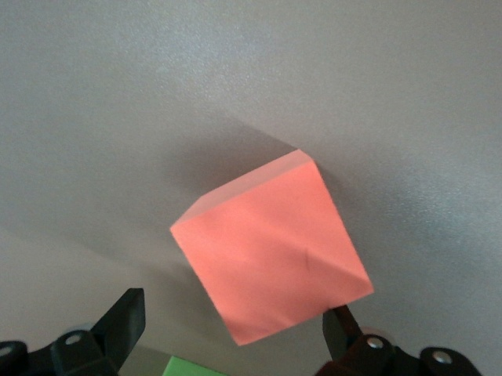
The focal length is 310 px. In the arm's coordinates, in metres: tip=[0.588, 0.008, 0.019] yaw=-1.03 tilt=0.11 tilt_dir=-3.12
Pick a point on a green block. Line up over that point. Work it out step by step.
Green block: pixel (178, 364)
Going straight down, the gripper lands at: (239, 284)
Offset right in the picture ≈ -0.042 m
Offset up in the picture ≈ -0.058 m
Picture right, in the arm's axes = (cos(yaw), sin(yaw)) = (cos(-1.03), sin(-1.03)) = (0.515, -0.857)
Picture up, in the arm's axes = (-sin(yaw), cos(yaw)) = (0.857, 0.515)
Move = offset right × picture right + offset up × picture up = -0.042 × (0.515, -0.857) + (-0.058) × (0.857, 0.515) = (-0.071, 0.006) m
New position = tip + move = (0.588, 0.008) + (-0.071, 0.006) = (0.517, 0.014) m
Length of the move = √((-0.071)² + 0.006²) = 0.071 m
Lined up before the move (within 0.02 m)? 0.071 ≥ 0.02, so no
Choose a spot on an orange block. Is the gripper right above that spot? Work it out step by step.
Orange block: pixel (265, 243)
Going straight down, the gripper lands at: (239, 284)
Offset right in the picture ≈ 0.017 m
Offset up in the picture ≈ 0.048 m
Picture right, in the arm's axes = (cos(yaw), sin(yaw)) = (cos(-1.03), sin(-1.03)) = (0.515, -0.857)
Picture up, in the arm's axes = (-sin(yaw), cos(yaw)) = (0.857, 0.515)
Move = offset right × picture right + offset up × picture up = 0.017 × (0.515, -0.857) + 0.048 × (0.857, 0.515) = (0.050, 0.010) m
New position = tip + move = (0.588, 0.008) + (0.050, 0.010) = (0.638, 0.018) m
Length of the move = √(0.050² + 0.010²) = 0.051 m
Lined up (within 0.02 m)? 0.051 ≥ 0.02, so no
